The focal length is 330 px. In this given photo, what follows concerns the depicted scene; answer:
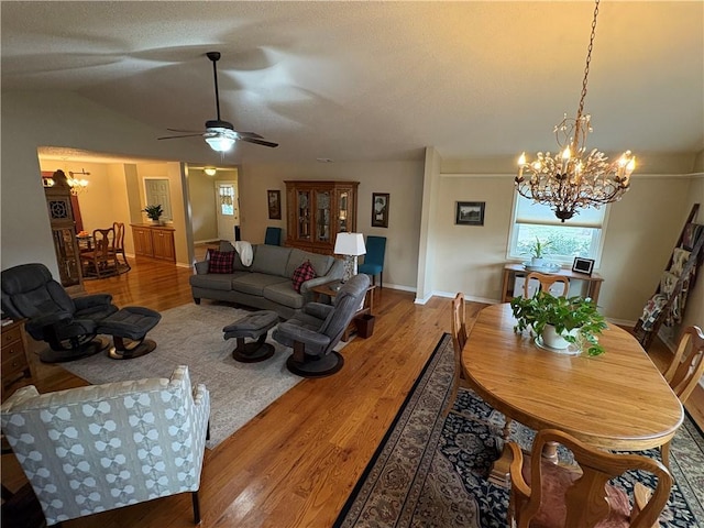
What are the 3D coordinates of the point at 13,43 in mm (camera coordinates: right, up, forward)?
(-2712, 1769, 2662)

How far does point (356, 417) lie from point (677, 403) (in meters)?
1.98

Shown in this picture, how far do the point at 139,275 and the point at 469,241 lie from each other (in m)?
6.54

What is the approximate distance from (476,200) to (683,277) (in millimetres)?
2653

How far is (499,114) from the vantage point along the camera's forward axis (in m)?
3.79

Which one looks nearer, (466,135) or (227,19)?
(227,19)

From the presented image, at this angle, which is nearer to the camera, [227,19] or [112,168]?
[227,19]

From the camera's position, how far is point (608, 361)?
6.81 feet

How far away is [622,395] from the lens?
173 centimetres

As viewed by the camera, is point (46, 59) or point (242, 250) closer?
point (46, 59)

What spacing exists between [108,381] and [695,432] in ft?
16.5

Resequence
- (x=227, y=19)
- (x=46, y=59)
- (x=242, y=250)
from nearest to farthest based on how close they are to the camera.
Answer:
1. (x=227, y=19)
2. (x=46, y=59)
3. (x=242, y=250)

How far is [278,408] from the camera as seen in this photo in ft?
9.18

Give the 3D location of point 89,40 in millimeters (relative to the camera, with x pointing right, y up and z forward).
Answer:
(-2173, 1854, 2750)

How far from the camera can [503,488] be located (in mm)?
2078

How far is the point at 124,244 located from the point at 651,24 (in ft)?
34.6

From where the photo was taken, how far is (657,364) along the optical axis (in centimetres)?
368

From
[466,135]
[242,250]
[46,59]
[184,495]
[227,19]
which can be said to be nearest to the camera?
[184,495]

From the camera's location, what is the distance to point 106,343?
12.8ft

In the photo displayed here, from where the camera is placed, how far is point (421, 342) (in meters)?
4.08

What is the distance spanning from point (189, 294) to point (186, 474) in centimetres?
447

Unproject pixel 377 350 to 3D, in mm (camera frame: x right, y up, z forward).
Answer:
(301, -1004, 3861)

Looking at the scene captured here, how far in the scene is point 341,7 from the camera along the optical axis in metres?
2.33
